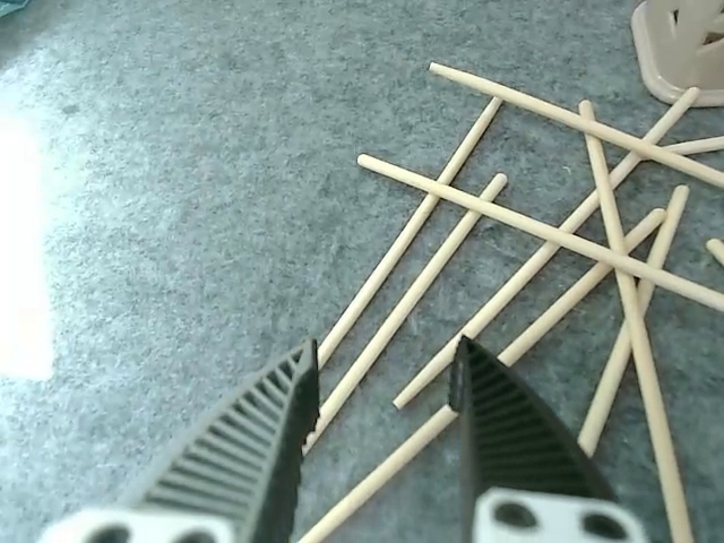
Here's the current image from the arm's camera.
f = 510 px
<question>Depth difference? the spot at [475, 41] vs. the spot at [380, 356]. (in cm)</question>
<answer>7.0</answer>
<question>Work out how far the spot at [178, 420] is from the camera's viewpoint. (in cm)</question>
<answer>20.2</answer>
<question>Kindly provide the distance between the spot at [269, 256] and the spot at [475, 41]. (in cm)</question>
<answer>15.9</answer>
<question>I'd like to know the distance between the spot at [622, 306] and the spot at [248, 118]. (in cm)</question>
<answer>19.9</answer>
<question>Which sits closer to the camera, the spot at [269, 256] or the spot at [248, 118], in this frame?</question>
<answer>spot at [269, 256]</answer>
